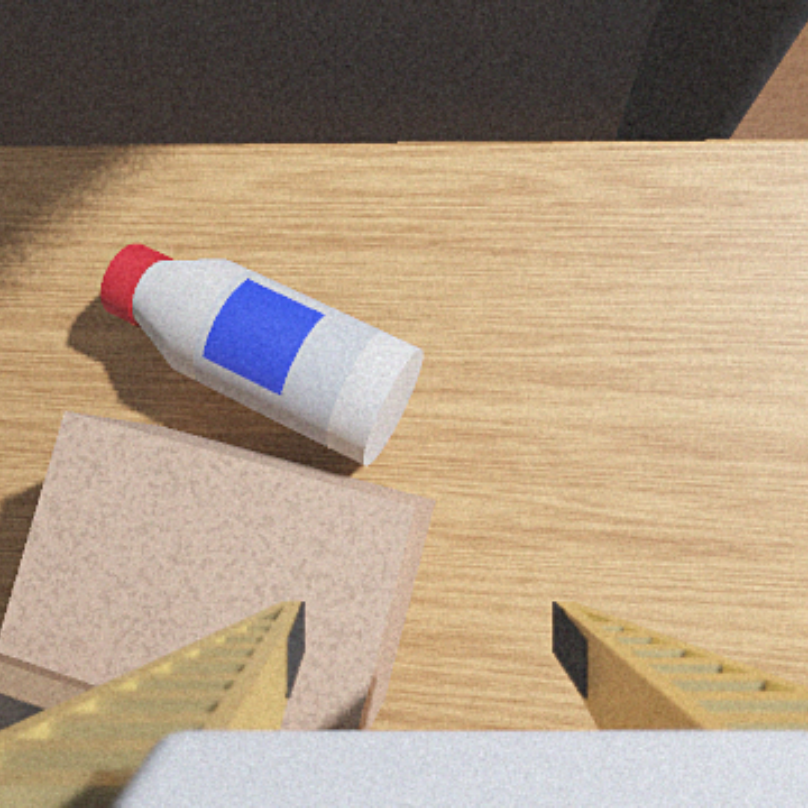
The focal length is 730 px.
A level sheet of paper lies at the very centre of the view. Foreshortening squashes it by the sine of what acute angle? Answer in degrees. 80
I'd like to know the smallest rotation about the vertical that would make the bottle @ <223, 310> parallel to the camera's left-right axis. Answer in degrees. 26
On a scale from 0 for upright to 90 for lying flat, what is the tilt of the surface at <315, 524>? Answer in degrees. 90
